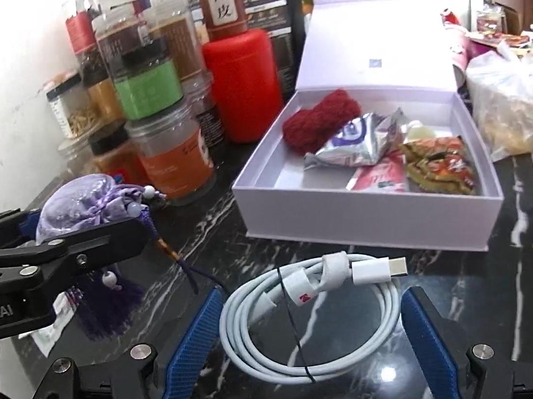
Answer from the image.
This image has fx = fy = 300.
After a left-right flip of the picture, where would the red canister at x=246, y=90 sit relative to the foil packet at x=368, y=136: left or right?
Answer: right
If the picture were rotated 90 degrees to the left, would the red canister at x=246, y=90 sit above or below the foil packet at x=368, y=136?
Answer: below
